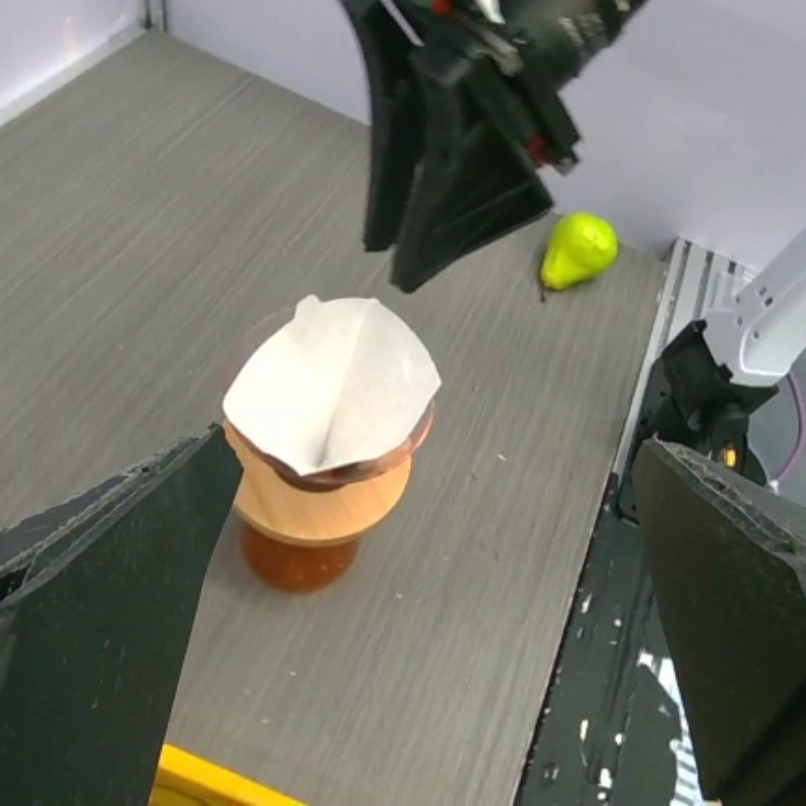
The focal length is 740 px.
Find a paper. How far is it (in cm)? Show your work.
Position in the image: (336, 390)
Endpoints: (274, 334), (396, 447)
Apparent span = sqrt((396 - 274)**2 + (447 - 334)**2) = 166 px
True span ~ 9.2 cm
Distance from the camera = focal length * true span / apparent span = 740 * 9.2 / 166 = 41.0 cm
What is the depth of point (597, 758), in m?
0.52
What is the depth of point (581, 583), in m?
0.60
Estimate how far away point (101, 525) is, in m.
0.10
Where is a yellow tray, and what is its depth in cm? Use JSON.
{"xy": [187, 778], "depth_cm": 40.3}
